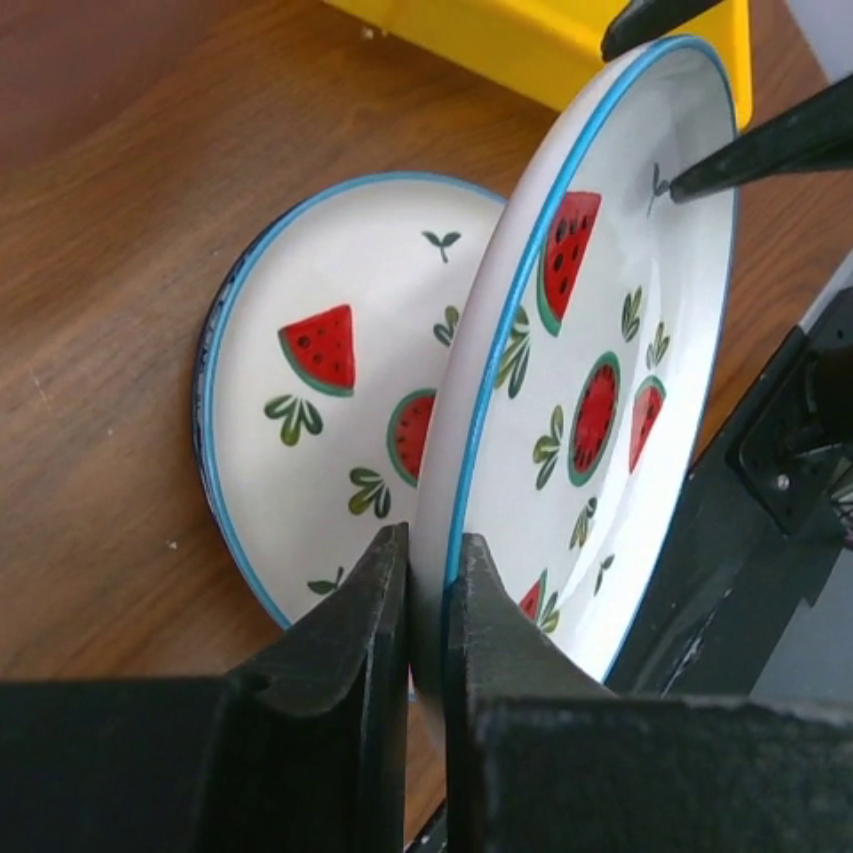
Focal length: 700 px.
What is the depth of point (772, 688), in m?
0.395
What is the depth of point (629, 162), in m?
0.178
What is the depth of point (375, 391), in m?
0.258
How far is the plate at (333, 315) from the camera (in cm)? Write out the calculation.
Actual size ≈ 15.9 cm
Edges: (256, 595), (380, 174)
Size in pixels = √((380 - 256)² + (595 - 174)²) = 439 px
Depth = focal length · actual size / size in pixels = 700 · 15.9 / 439 = 25.4 cm
